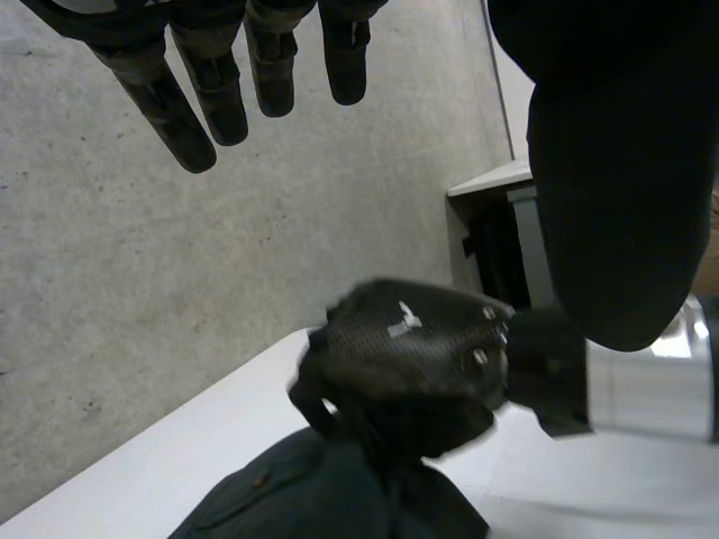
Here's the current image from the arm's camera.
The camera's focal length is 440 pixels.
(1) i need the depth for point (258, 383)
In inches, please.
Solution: 29.1
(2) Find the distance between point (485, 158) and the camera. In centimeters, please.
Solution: 214.4
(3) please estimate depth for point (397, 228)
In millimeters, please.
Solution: 1387
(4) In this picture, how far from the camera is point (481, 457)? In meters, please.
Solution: 0.409
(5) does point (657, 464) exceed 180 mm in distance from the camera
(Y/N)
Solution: Y
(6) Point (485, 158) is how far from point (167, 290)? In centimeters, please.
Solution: 178.3
